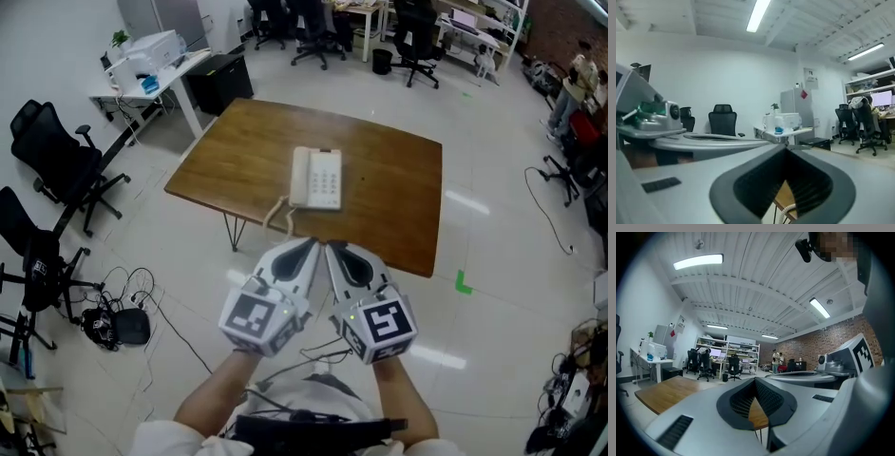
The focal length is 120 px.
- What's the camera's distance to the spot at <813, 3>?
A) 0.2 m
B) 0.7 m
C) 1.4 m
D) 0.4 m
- C) 1.4 m
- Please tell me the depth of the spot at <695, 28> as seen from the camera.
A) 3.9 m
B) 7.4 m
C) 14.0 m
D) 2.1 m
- D) 2.1 m
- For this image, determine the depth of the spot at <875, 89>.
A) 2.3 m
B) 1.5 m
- A) 2.3 m
